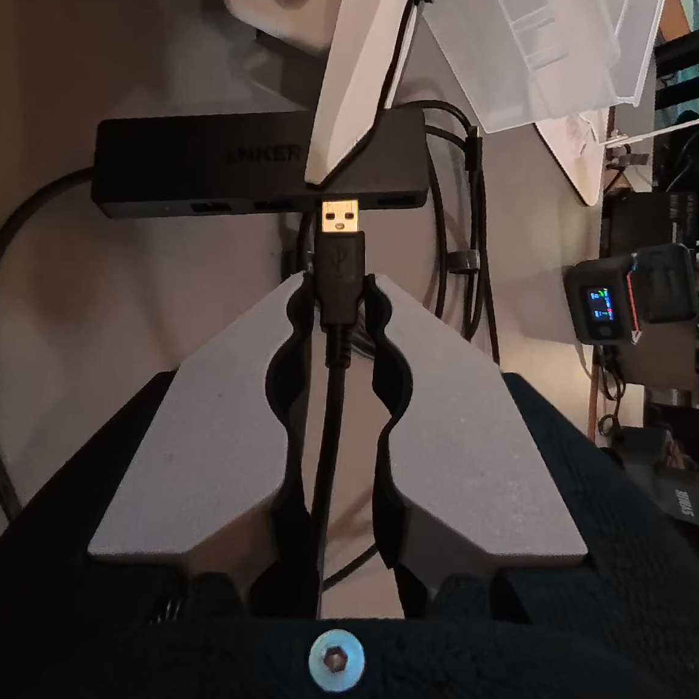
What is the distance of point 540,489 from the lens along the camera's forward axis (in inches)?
2.92

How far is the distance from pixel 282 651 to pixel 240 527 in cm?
1.9

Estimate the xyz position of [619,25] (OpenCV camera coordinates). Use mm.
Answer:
(205, -246, 359)

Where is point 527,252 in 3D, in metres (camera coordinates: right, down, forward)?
(0.152, -0.083, 0.412)

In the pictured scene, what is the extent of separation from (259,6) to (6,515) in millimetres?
178

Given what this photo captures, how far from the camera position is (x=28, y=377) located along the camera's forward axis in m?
0.159

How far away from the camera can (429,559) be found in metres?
0.072

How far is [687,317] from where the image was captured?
456 millimetres

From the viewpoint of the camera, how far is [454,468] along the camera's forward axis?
3.04 inches

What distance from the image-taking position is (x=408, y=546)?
74mm

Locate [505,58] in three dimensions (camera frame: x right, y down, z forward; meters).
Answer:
(0.103, -0.191, 0.310)

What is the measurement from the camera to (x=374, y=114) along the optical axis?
0.153 metres

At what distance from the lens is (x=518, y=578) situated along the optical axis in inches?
2.50

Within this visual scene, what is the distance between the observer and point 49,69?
0.161m
